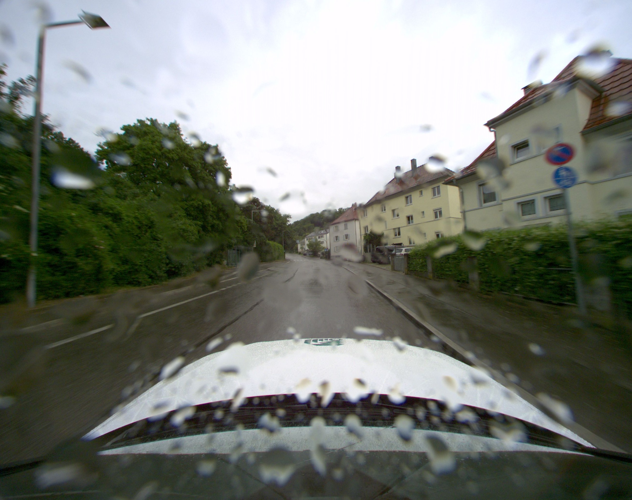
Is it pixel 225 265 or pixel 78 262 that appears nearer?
pixel 78 262

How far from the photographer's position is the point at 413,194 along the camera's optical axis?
3174 centimetres

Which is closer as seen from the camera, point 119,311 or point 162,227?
point 119,311

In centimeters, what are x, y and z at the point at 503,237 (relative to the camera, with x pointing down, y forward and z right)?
(-29, 612, 475)

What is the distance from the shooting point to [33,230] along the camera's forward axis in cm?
710

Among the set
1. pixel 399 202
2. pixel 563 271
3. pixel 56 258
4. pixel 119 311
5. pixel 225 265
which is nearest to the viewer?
pixel 563 271

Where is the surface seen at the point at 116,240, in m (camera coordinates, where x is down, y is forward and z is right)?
(-0.32, 9.75, -8.40)

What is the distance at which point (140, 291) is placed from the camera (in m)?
9.56

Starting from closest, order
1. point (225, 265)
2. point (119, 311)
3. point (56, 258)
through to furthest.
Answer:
point (119, 311) < point (56, 258) < point (225, 265)

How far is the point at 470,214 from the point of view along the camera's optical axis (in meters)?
13.5

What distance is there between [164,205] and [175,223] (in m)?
1.06

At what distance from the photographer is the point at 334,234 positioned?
6421cm

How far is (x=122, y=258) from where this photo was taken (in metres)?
9.81

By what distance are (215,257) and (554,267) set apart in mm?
21565

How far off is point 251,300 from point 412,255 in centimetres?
944

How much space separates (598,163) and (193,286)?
17645 mm

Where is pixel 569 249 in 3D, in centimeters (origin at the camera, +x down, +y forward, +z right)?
(3, 453, 478)

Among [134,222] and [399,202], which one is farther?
[399,202]

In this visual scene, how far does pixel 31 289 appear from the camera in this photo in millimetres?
6309

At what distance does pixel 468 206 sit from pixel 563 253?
10099 mm

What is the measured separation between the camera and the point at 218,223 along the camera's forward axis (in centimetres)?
1749

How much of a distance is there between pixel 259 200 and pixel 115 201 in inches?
1276

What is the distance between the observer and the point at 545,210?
1006 centimetres
